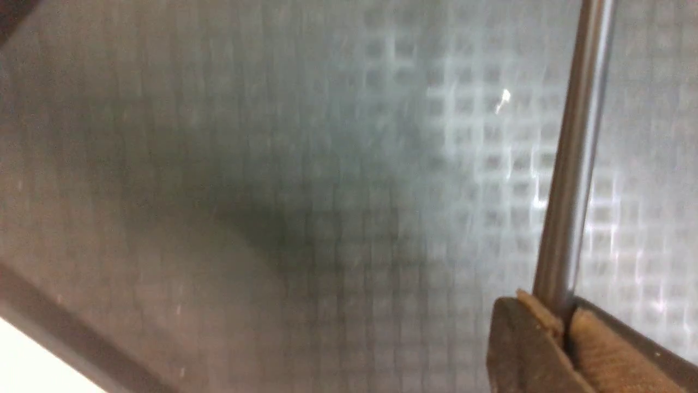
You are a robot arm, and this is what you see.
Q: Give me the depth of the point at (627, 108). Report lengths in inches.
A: The distance from the camera to the point at (627, 108) is 7.4 inches.
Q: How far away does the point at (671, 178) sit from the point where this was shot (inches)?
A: From the lens, the point at (671, 178) is about 7.6 inches away.
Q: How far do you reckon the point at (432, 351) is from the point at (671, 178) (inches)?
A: As the crow flies, the point at (432, 351) to the point at (671, 178) is 4.5 inches.
